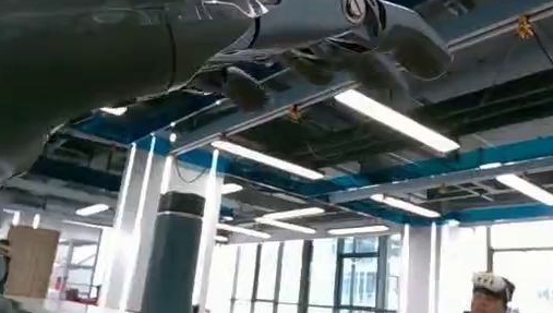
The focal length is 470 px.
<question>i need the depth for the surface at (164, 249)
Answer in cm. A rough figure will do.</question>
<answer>68 centimetres</answer>
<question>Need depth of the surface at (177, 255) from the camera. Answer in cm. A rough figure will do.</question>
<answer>67 centimetres</answer>
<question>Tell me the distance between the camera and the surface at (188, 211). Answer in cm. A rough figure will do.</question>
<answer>69 centimetres</answer>
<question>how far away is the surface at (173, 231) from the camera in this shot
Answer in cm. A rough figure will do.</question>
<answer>68 centimetres</answer>
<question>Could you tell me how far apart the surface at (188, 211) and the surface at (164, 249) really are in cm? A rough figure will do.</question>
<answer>6 centimetres</answer>
